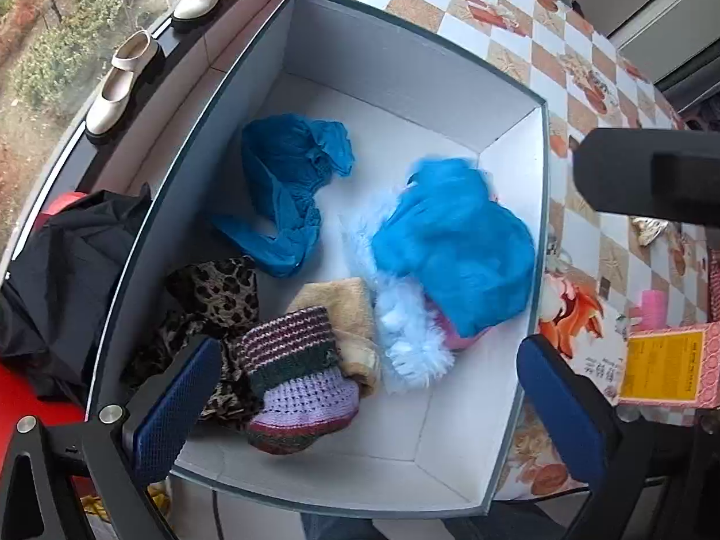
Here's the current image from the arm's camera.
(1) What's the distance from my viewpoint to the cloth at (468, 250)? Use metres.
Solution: 0.176 m.
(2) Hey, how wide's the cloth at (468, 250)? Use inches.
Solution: 2.4 in.
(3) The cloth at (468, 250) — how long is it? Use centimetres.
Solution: 9.1 cm.
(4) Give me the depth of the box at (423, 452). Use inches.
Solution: 8.8 in.
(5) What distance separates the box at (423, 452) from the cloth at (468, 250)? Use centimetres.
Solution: 16.0 cm.
